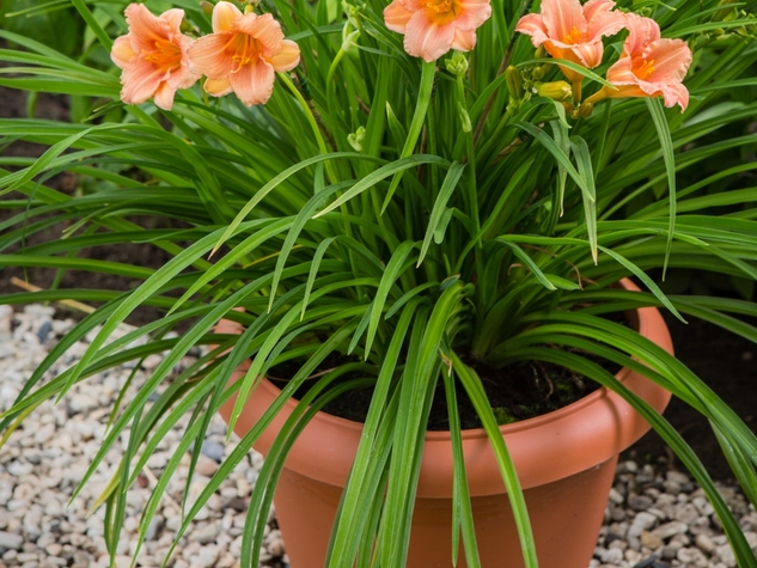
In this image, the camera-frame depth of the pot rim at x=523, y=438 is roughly 1.37 m.
